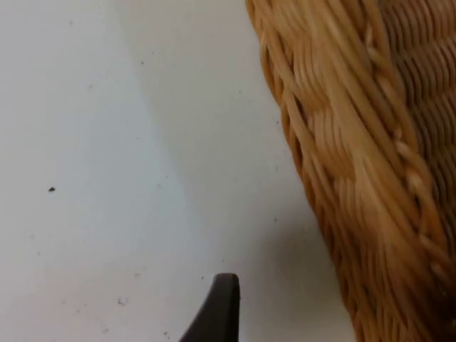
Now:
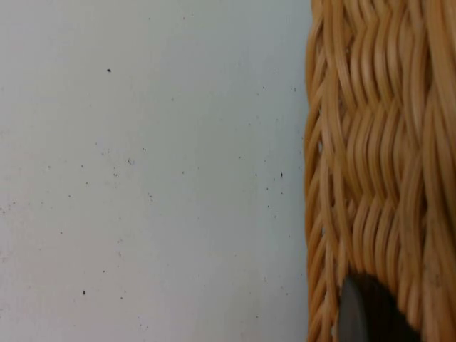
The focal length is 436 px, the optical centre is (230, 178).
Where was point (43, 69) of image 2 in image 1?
out of view
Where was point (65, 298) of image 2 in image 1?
out of view
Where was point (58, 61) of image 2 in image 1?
out of view
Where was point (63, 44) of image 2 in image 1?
out of view
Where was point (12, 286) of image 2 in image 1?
out of view
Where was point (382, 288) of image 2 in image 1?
on the gripper
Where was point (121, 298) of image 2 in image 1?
out of view
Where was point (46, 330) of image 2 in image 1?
out of view
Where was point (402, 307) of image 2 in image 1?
on the gripper
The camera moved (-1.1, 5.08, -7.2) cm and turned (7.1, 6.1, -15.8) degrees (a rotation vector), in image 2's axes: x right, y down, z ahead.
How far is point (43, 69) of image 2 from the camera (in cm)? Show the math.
Match in image 1: out of view, so can't triangulate
Depth by eye ≈ 19.4 cm
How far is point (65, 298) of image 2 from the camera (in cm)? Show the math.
Match in image 1: out of view, so can't triangulate
Depth by eye ≈ 20.0 cm
